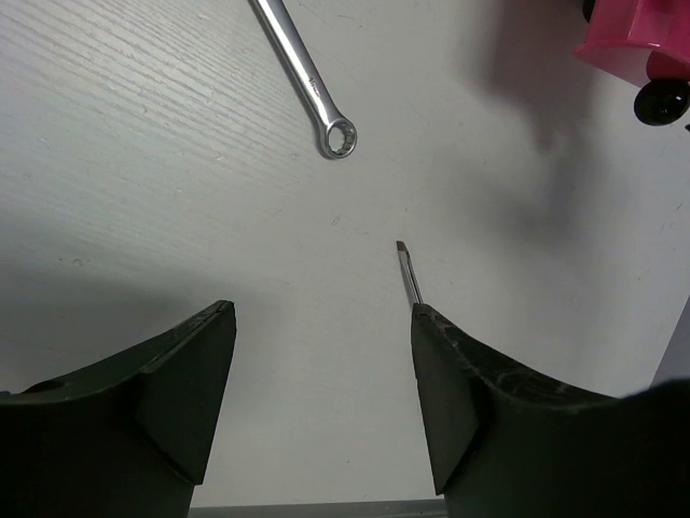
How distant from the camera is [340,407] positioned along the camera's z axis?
31.0 cm

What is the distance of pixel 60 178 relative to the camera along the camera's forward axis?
7.34 inches

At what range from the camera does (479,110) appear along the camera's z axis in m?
0.310

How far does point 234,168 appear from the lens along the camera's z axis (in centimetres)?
22.6

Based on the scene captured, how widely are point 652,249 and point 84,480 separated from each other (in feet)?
2.094

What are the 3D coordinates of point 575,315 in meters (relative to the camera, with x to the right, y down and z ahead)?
(0.262, 0.058, 0.462)

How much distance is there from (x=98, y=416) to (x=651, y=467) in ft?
0.240

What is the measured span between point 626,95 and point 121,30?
446 millimetres

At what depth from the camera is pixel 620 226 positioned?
1.533ft

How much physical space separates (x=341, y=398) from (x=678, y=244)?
0.543 meters

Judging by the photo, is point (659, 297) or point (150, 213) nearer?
point (150, 213)

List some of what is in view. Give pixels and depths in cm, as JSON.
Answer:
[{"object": "silver wrench", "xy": [307, 76], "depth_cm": 22.9}]

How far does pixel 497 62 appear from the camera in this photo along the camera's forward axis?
1.012ft

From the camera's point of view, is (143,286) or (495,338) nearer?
(143,286)

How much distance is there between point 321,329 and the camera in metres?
0.283

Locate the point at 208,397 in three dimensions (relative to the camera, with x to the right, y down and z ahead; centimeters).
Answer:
(-3.7, 3.8, 12.0)

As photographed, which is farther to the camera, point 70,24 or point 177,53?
point 177,53

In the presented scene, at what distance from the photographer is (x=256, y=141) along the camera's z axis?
22.9 centimetres
